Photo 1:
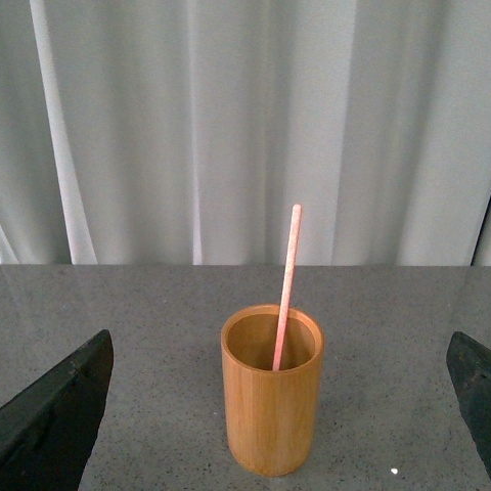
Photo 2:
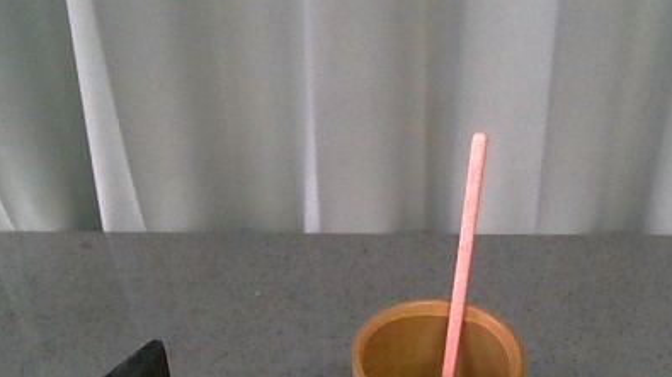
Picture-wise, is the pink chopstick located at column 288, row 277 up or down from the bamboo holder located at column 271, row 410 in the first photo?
up

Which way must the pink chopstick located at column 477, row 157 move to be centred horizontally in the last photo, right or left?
left

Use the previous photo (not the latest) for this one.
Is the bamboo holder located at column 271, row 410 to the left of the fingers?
No

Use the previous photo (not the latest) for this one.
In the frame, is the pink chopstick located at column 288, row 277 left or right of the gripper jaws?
right

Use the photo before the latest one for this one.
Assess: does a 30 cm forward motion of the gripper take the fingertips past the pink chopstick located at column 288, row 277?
Yes

